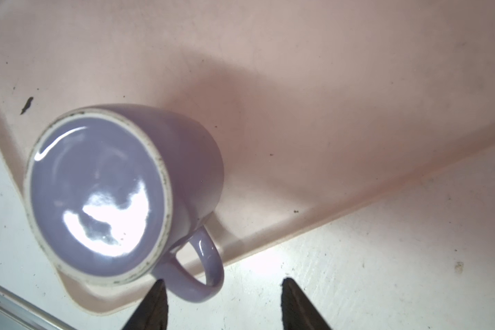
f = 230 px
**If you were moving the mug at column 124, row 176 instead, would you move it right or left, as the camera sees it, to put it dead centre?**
right

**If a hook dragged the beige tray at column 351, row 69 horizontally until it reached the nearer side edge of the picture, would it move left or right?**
right

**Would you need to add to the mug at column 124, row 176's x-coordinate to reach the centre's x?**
yes

